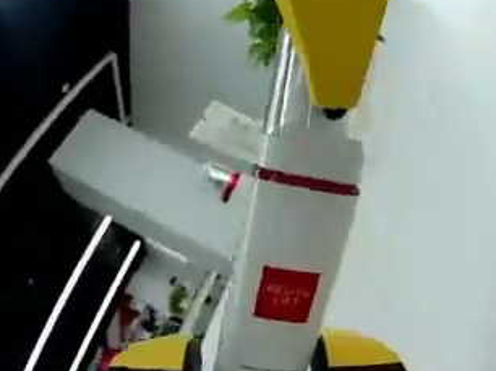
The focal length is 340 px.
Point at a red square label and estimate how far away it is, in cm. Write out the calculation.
Location: (277, 279)
Opposite edges: (258, 291), (313, 299)
Size in the image = √((313 − 258)² + (299 − 291)²) = 56 px
Physical size ≈ 1.4 cm
Distance = focal length × physical size ÷ size in the image = 340 × 1.4 ÷ 56 = 8.5 cm
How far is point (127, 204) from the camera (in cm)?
281.6
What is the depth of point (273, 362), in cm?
8.7
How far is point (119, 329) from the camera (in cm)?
446.6
